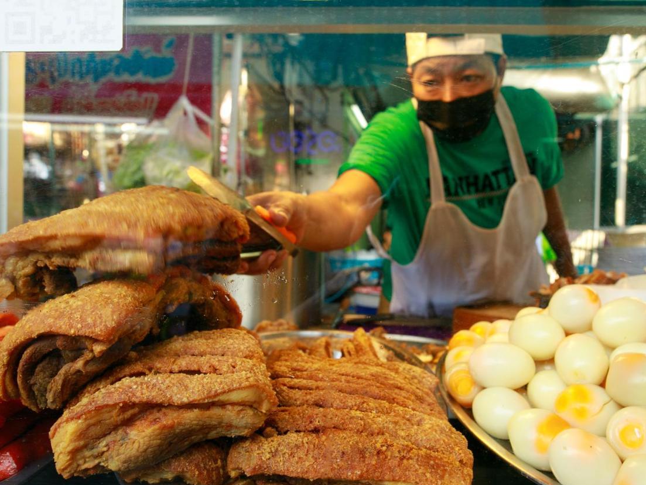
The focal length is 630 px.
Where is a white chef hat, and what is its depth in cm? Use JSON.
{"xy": [451, 45], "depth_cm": 122.5}
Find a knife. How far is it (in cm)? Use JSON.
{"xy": [252, 214], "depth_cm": 116.8}
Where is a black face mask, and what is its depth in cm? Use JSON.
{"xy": [458, 116], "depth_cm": 131.2}
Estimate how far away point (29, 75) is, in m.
1.117
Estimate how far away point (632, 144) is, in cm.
126.0
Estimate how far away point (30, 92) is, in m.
1.133
